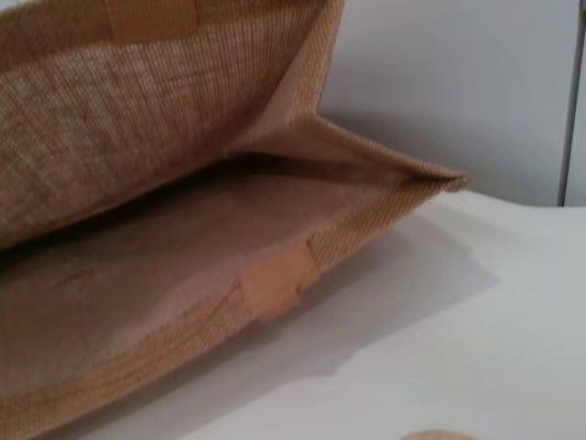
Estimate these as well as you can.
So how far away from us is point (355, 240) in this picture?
21.2 cm

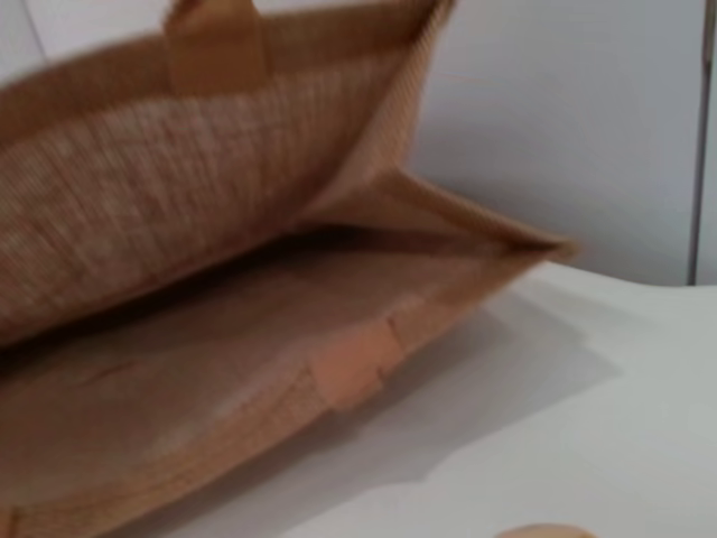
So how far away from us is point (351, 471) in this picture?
24.2 cm

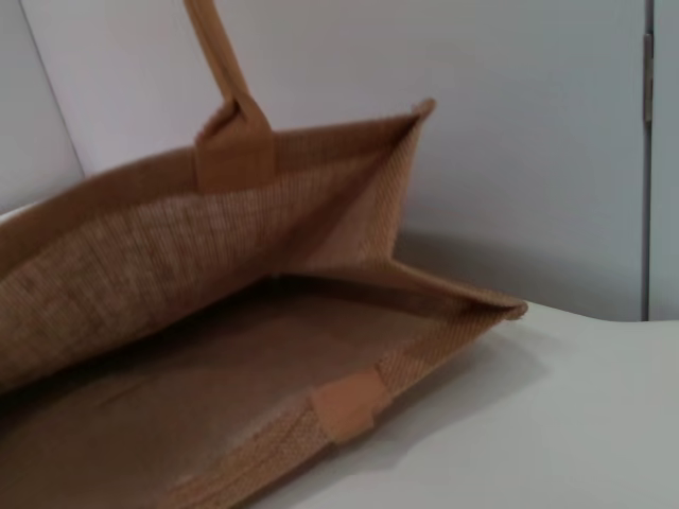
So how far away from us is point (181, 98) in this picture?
66.4 cm

